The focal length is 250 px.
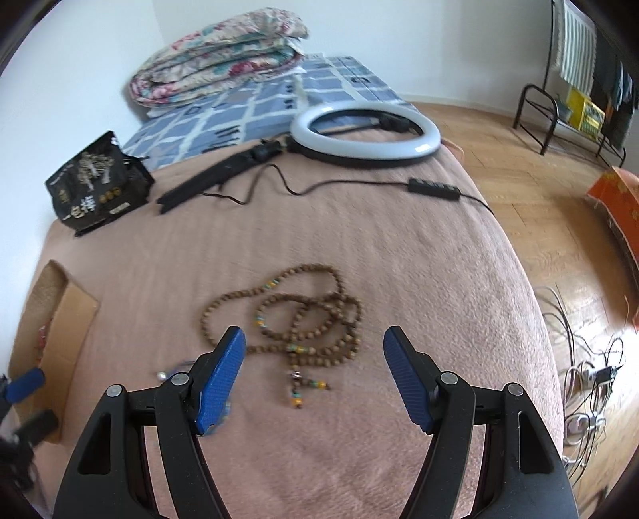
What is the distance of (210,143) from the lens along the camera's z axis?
45.8cm

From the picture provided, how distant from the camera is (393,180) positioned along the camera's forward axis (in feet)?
0.96

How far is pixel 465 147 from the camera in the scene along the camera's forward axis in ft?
2.91

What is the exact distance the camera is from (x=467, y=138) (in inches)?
36.85

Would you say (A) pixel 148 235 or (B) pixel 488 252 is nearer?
(B) pixel 488 252

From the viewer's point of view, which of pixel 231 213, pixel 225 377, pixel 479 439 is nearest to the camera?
pixel 225 377

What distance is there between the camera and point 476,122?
1.04m

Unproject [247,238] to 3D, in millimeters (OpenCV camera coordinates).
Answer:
(-73, -29, 265)

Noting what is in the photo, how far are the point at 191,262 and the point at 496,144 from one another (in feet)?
4.64

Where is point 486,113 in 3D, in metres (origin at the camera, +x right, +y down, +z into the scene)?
(1.185, -1.047, 1.134)

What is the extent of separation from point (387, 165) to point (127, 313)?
38.5cm

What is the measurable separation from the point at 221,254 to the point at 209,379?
0.666 ft

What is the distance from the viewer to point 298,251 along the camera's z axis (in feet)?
0.81

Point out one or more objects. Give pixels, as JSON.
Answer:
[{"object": "ring light", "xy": [365, 133]}, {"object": "folded quilt", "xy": [223, 59]}, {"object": "brown bead necklace", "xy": [298, 319]}, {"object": "wood floor", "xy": [558, 208]}]

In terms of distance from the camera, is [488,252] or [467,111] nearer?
[488,252]

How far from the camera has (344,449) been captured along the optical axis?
142 mm

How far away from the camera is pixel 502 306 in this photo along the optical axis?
0.18 meters

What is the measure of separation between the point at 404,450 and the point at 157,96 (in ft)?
3.96
